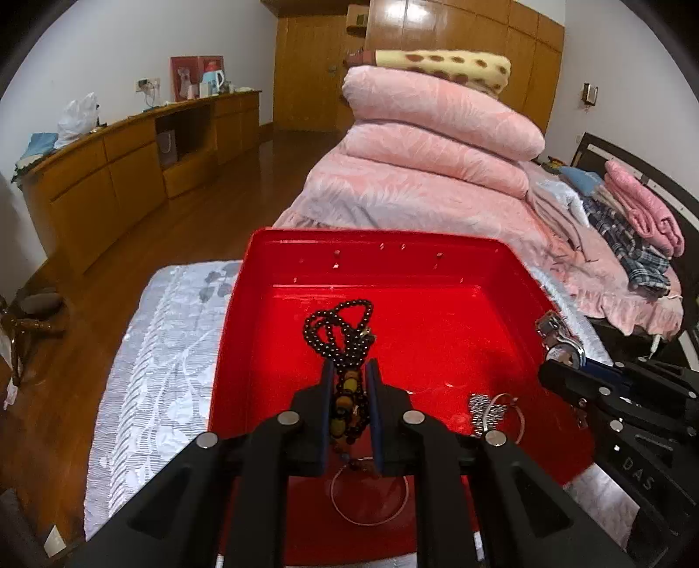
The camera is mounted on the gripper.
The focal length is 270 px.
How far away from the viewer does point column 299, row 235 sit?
About 9 inches.
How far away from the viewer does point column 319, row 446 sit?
About 3 inches.
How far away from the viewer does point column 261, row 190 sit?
About 61 inches.
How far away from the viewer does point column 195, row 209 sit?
About 52 inches.
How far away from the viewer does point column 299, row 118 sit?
About 121 inches.
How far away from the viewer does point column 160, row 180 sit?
About 47 inches.
